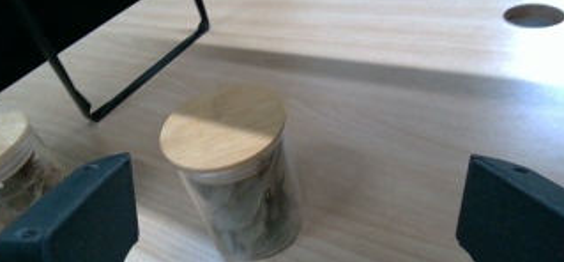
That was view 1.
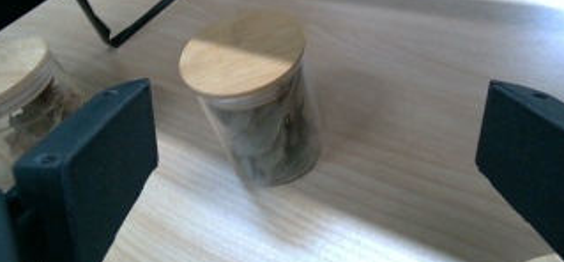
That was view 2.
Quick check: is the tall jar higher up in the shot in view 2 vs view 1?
yes
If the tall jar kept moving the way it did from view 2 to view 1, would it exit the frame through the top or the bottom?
the bottom
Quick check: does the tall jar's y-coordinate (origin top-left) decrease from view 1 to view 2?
yes
